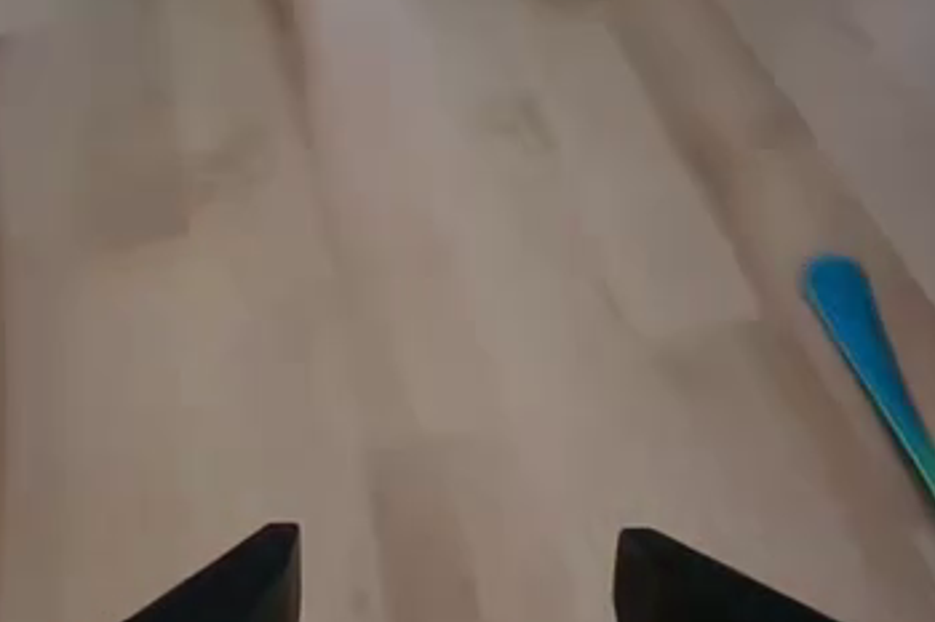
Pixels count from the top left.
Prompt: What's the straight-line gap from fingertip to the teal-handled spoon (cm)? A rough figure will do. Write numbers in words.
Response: Twenty-two centimetres.

